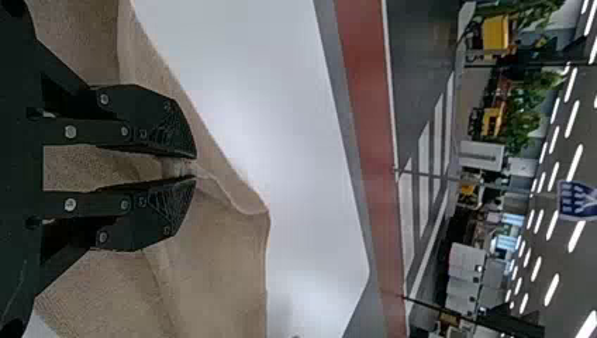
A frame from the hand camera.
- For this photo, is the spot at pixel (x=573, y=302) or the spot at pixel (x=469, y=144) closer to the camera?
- the spot at pixel (x=573, y=302)
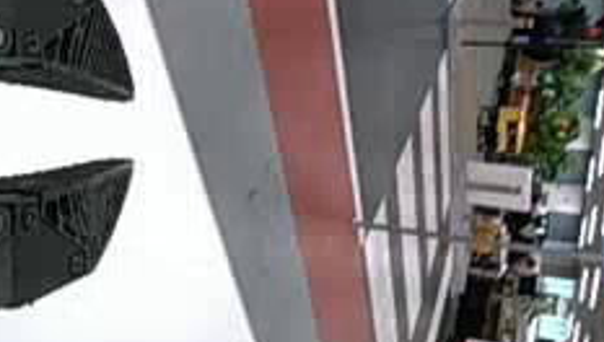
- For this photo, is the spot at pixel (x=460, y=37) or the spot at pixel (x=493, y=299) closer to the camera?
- the spot at pixel (x=460, y=37)
